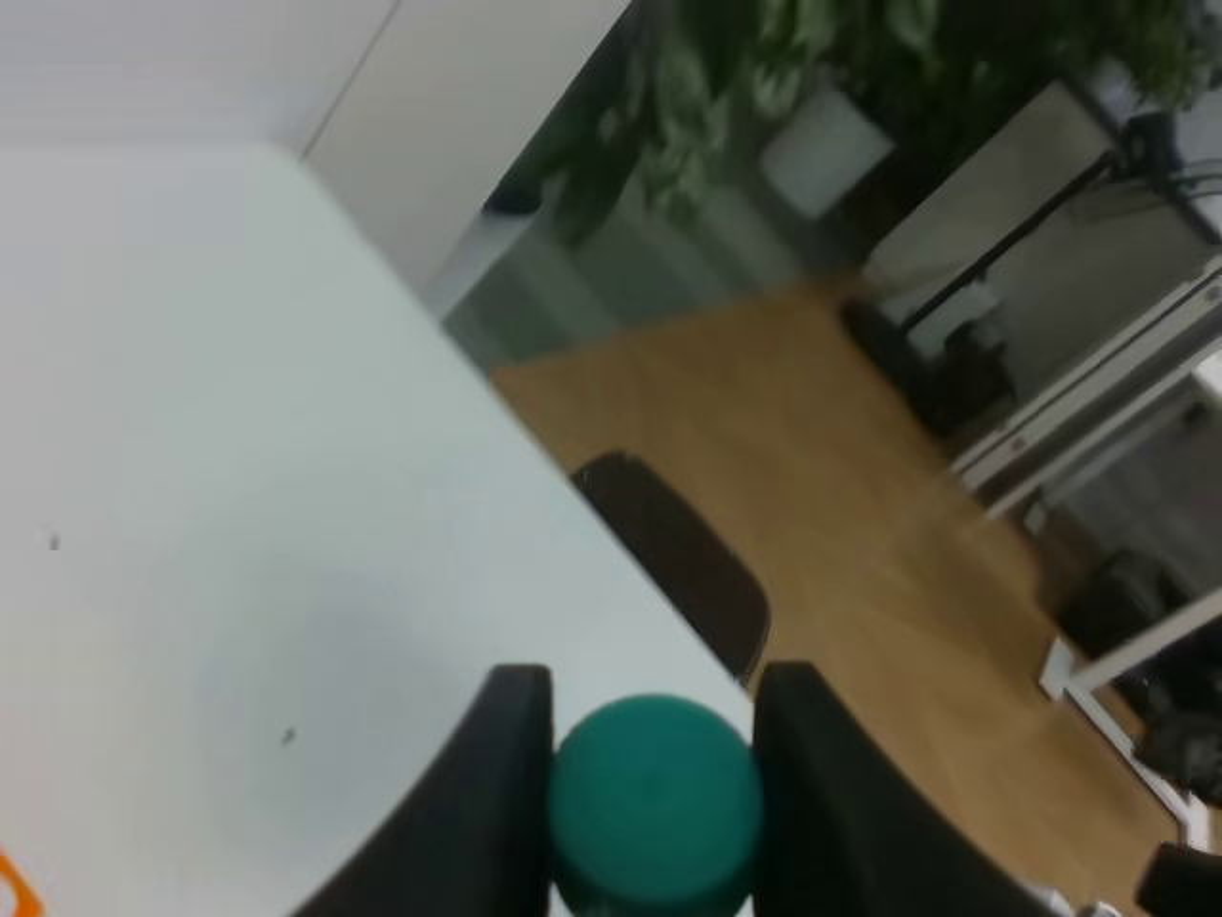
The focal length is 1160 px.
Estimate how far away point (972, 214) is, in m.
3.924
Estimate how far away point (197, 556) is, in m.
0.531
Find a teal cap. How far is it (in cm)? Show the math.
Position in the image: (655, 797)
Endpoints: (548, 806), (760, 806)
Size in the image = 760 − 548 = 212 px
True size ≈ 1.9 cm
Depth = focal length × true size / size in the image = 1160 × 1.9 / 212 = 10.4 cm
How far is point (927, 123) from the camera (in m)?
3.788
